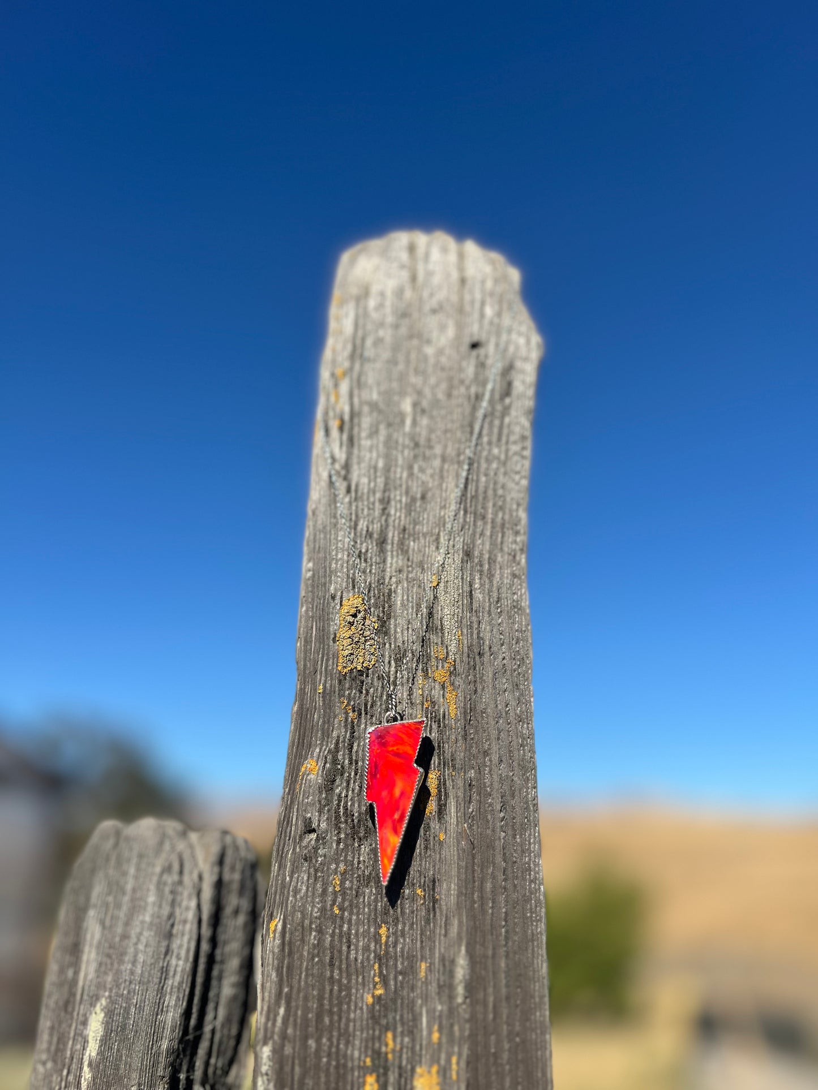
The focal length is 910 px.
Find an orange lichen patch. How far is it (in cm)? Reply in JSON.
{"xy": [356, 636], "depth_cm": 25.4}
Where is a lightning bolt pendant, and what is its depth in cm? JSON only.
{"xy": [393, 783], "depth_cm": 23.2}
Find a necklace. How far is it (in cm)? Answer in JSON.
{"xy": [398, 731], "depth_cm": 23.9}
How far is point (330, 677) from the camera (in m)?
0.25
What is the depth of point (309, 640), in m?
0.26
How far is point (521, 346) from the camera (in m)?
0.29
